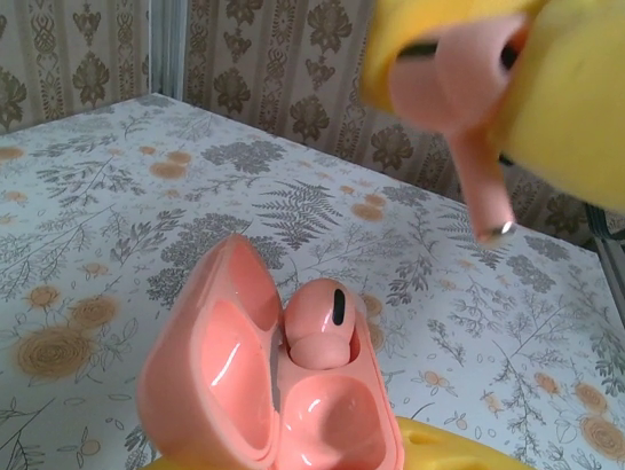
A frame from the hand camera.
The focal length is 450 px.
1. If the image's left-right axis were reversed, which side of the earbud at <322, 310> would the lid be on: left or right?
right
2. Starting at the camera, which would the arm touch after the longer straight move, the lid or the earbud at <322, 310>?
the earbud
3. Suppose each object is pasted where the other one was. Is the lid now to the right or left of the earbud at <322, 310>?
right
